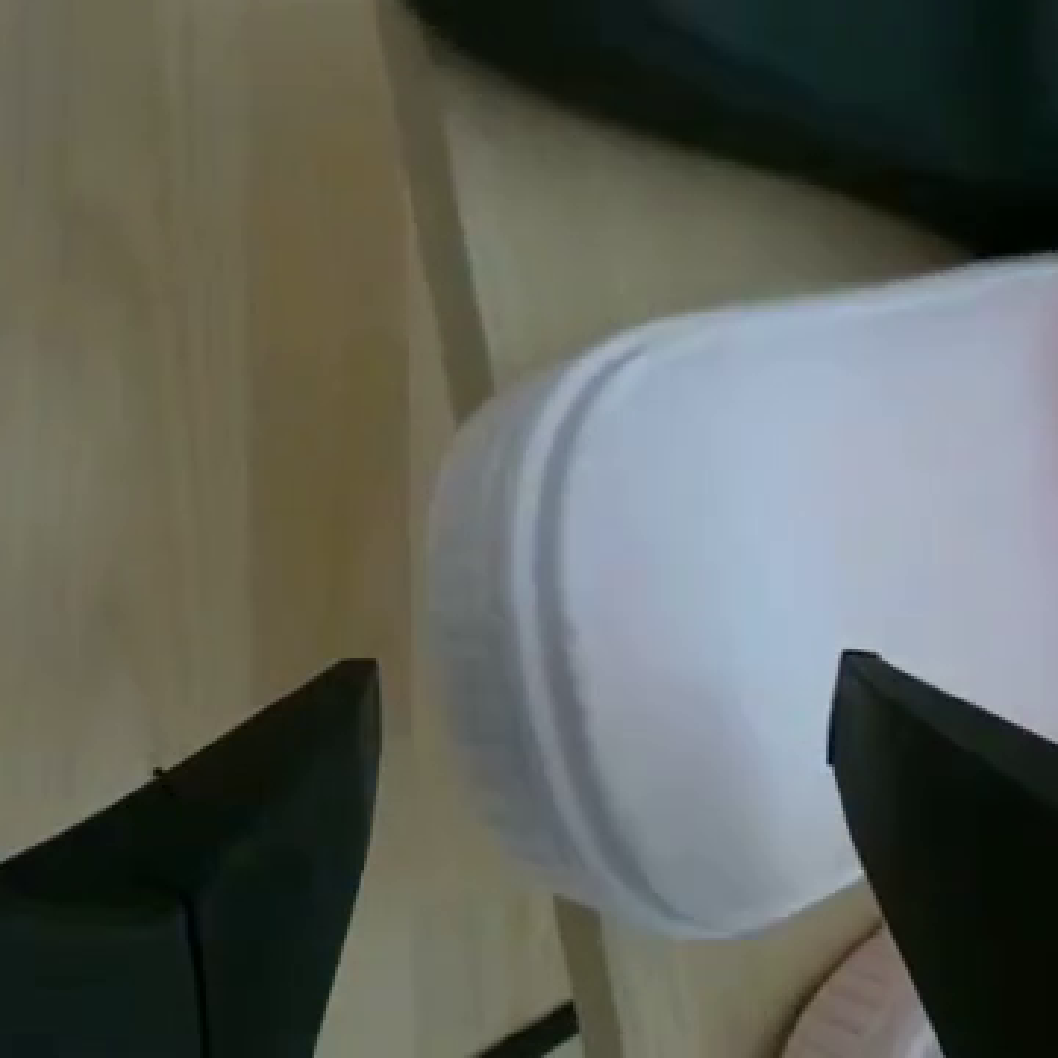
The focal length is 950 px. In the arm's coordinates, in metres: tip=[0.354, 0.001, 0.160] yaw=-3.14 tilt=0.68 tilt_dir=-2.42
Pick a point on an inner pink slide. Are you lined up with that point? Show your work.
Inner pink slide: at (859, 559)
Where the gripper would land if it went straight down: (597, 693)
Error right in the picture ≈ 0.048 m
Error up in the picture ≈ 0.017 m
Picture right, in the arm's axes = (cos(yaw), sin(yaw)) = (cos(-3.14), sin(-3.14)) = (-1.000, -0.002)
Picture up, in the arm's axes = (-sin(yaw), cos(yaw)) = (0.002, -1.000)
Move = error right × picture right + error up × picture up = 0.048 × (-1.000, -0.002) + 0.017 × (0.002, -1.000) = (-0.048, -0.017) m
Goal = tip + move = (0.354, 0.001) + (-0.048, -0.017) = (0.306, -0.016) m
Distance to move = √((-0.048)² + (-0.017)²) = 0.051 m
Lined up (within 0.02 m)? 0.051 ≥ 0.02, so no
